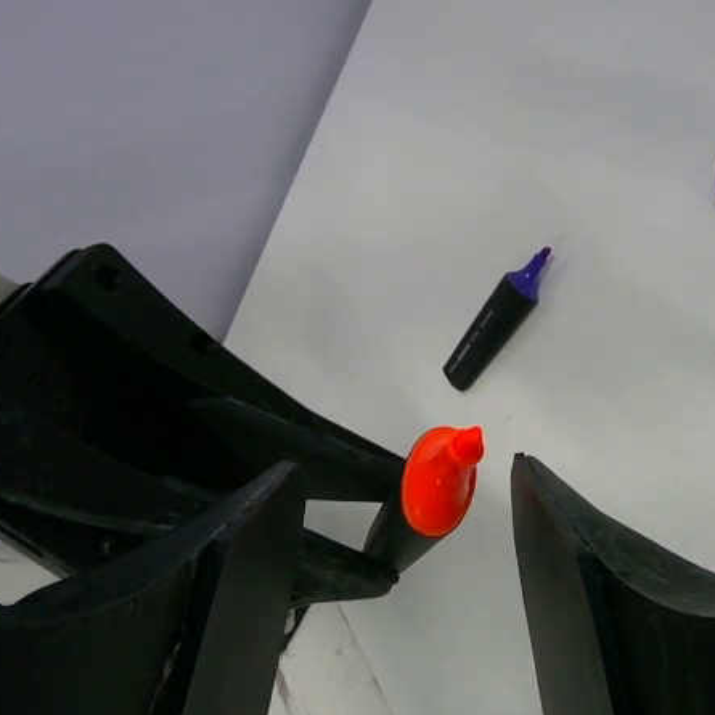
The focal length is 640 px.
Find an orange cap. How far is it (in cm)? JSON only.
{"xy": [437, 486], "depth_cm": 13.5}
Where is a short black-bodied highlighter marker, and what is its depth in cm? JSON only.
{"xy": [516, 296], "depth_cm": 35.3}
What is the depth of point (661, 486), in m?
0.28
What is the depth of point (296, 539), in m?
0.13
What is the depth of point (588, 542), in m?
0.09
